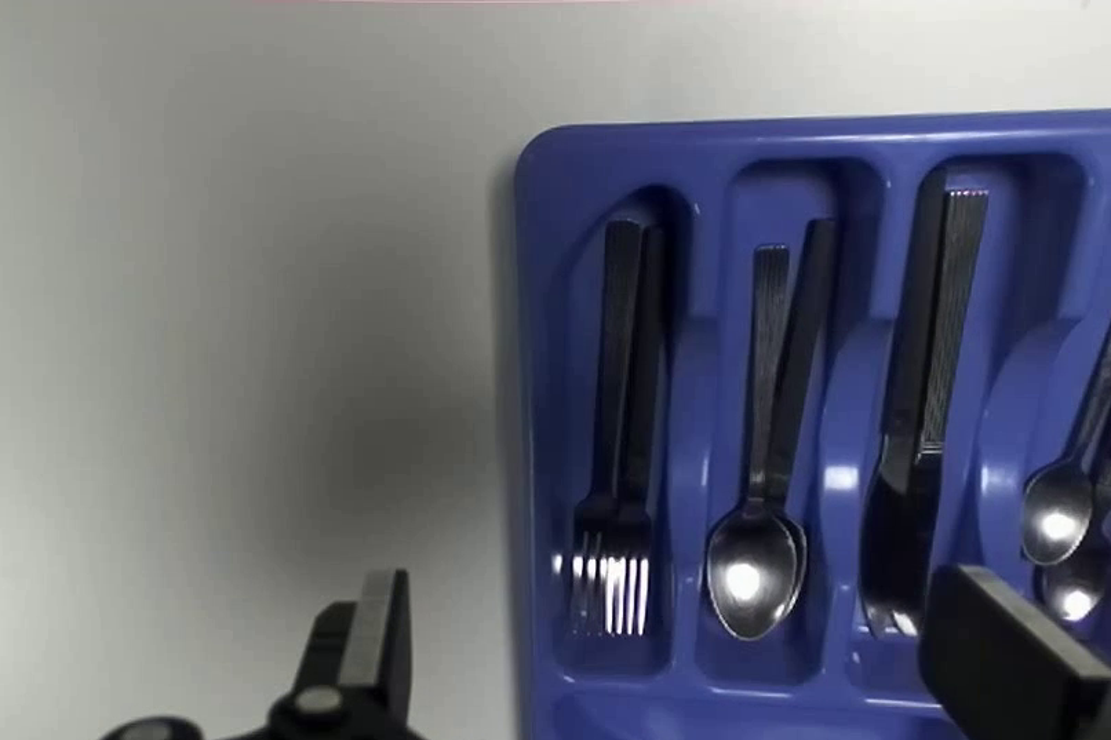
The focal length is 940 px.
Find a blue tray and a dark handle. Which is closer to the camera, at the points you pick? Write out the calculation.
Blue tray: pixel (779, 725), depth ~ 49.2 cm
Dark handle: pixel (816, 277), depth ~ 40.0 cm
Comparison: 40.0 < 49.2
Closer: dark handle
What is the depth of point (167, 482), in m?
0.501
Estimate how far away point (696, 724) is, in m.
0.496
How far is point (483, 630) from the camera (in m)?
0.512
